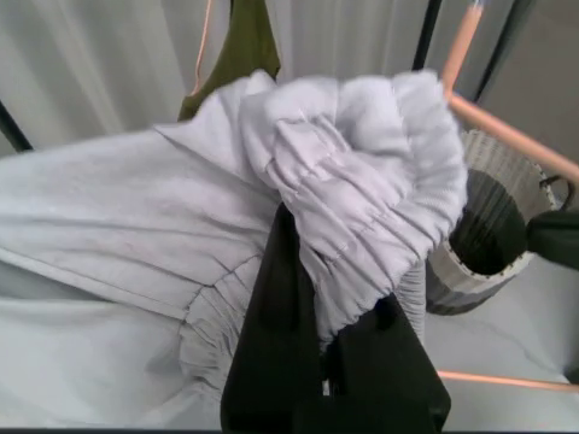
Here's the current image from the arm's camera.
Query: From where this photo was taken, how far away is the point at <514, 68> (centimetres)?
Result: 162.6 centimetres
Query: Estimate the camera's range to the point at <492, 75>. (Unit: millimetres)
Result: 1721 millimetres
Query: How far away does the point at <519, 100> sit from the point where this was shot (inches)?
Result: 65.3 inches
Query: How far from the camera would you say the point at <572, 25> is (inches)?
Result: 55.0 inches
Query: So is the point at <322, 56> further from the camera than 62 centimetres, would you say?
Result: yes
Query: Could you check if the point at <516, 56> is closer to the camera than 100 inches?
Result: yes
